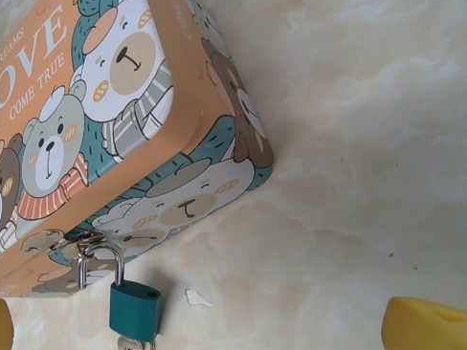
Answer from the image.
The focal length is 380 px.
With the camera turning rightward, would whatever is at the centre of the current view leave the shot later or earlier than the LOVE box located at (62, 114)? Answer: Later.
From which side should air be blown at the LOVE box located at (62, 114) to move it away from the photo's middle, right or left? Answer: Right.
